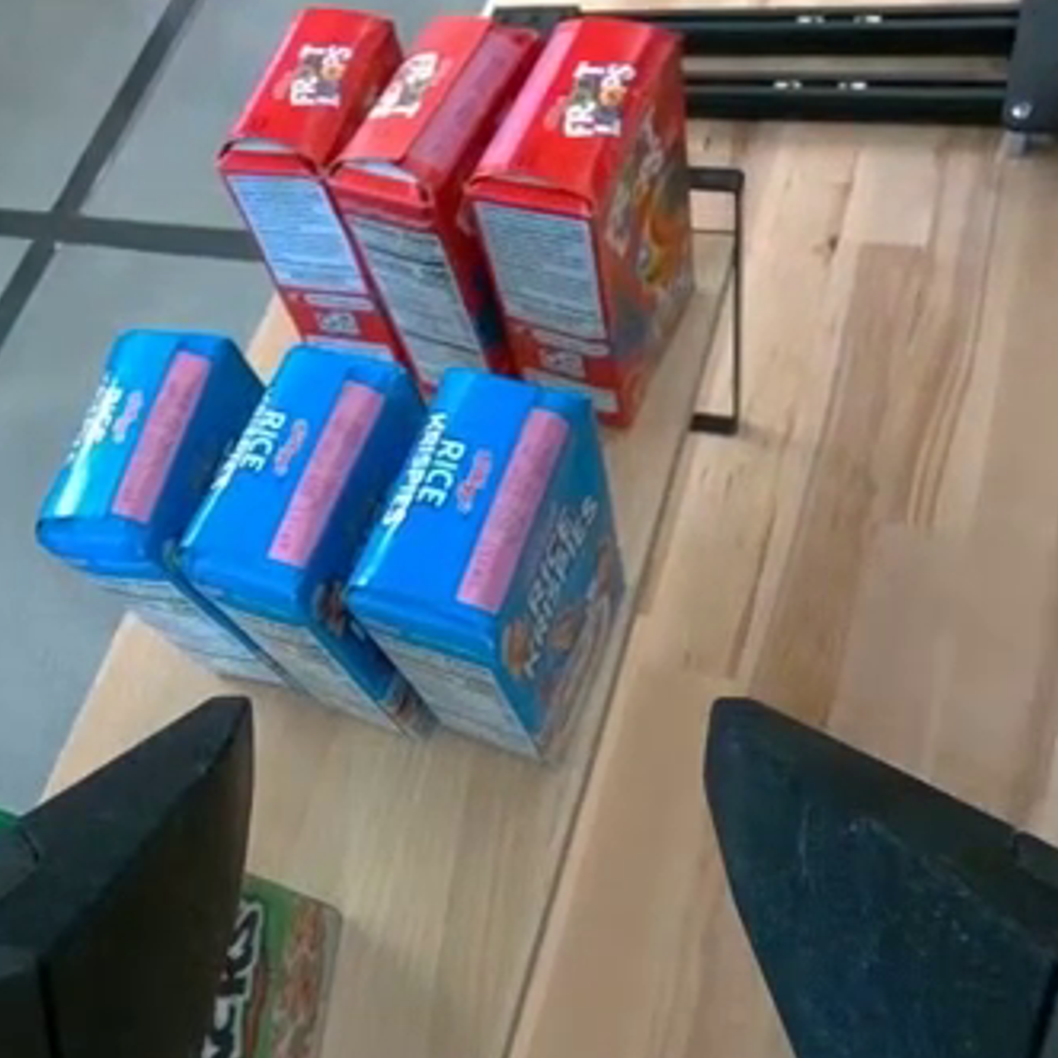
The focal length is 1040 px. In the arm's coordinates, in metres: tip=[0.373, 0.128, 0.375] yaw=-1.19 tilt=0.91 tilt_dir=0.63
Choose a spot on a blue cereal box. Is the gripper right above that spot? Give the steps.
Blue cereal box: pixel (490, 564)
Where the gripper would land: (712, 1049)
Error right in the image ≈ -0.024 m
Error up in the image ≈ 0.086 m
Image right, in the arm's axes = (cos(yaw), sin(yaw)) = (cos(-1.19), sin(-1.19)) = (0.372, -0.928)
Image up, in the arm's axes = (-sin(yaw), cos(yaw)) = (0.928, 0.372)
Move = error right · image right + error up · image up = -0.024 · (0.372, -0.928) + 0.086 · (0.928, 0.372) = (0.071, 0.054) m
New position = tip + move = (0.373, 0.128) + (0.071, 0.054) = (0.444, 0.182) m
Length of the move = √(0.071² + 0.054²) = 0.089 m
Lined up (within 0.02 m)? 0.089 ≥ 0.02, so no
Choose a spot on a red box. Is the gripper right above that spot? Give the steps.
Red box: pixel (410, 155)
Where the gripper would land: (712, 1049)
Error right in the image ≈ -0.039 m
Error up in the image ≈ 0.223 m
Image right, in the arm's axes = (cos(yaw), sin(yaw)) = (cos(-1.19), sin(-1.19)) = (0.372, -0.928)
Image up, in the arm's axes = (-sin(yaw), cos(yaw)) = (0.928, 0.372)
Move = error right · image right + error up · image up = -0.039 · (0.372, -0.928) + 0.223 · (0.928, 0.372) = (0.192, 0.119) m
New position = tip + move = (0.373, 0.128) + (0.192, 0.119) = (0.565, 0.247) m
Length of the move = √(0.192² + 0.119²) = 0.226 m
Lined up (within 0.02 m)? 0.226 ≥ 0.02, so no
